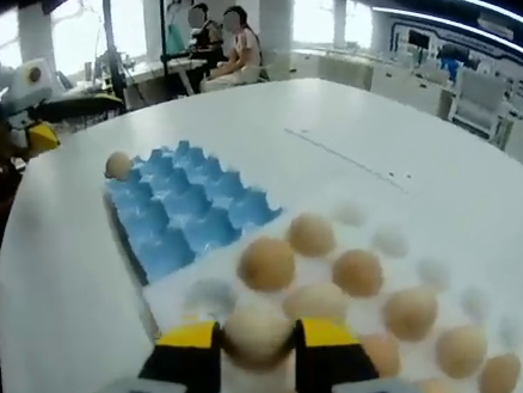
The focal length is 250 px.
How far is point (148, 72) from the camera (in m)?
1.75
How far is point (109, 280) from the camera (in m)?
0.20
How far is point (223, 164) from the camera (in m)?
0.38
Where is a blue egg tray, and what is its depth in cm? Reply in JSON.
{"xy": [182, 207], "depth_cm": 25.8}
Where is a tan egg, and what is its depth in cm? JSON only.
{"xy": [268, 262], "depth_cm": 17.0}
